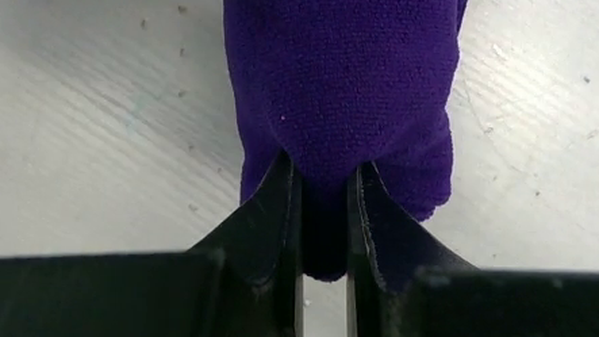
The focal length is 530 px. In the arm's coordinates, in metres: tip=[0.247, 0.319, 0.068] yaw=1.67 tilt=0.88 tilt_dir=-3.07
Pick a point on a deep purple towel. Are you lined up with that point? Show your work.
Deep purple towel: at (342, 50)
Spot straight below the gripper: (326, 164)
Error right in the image ≈ 0.003 m
Error up in the image ≈ 0.029 m
Image right, in the arm's axes = (cos(yaw), sin(yaw)) = (cos(1.67), sin(1.67)) = (-0.099, 0.995)
Image up, in the arm's axes = (-sin(yaw), cos(yaw)) = (-0.995, -0.099)
Move = error right × image right + error up × image up = 0.003 × (-0.099, 0.995) + 0.029 × (-0.995, -0.099) = (-0.029, 0.000) m
Goal = tip + move = (0.247, 0.319) + (-0.029, 0.000) = (0.218, 0.319) m
Length of the move = √((-0.029)² + 0.000²) = 0.029 m
Lined up (within 0.02 m)? 0.029 ≥ 0.02, so no
